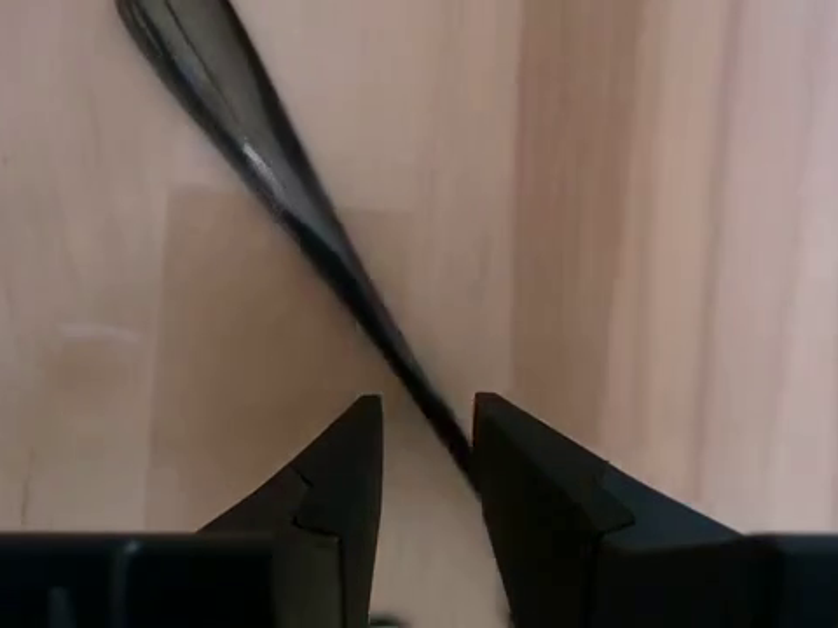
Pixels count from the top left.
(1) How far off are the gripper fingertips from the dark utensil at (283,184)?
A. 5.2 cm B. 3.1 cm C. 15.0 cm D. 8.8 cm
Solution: A.
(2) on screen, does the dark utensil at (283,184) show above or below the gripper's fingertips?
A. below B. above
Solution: B.
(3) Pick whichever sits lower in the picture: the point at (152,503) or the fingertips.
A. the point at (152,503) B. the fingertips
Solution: A.
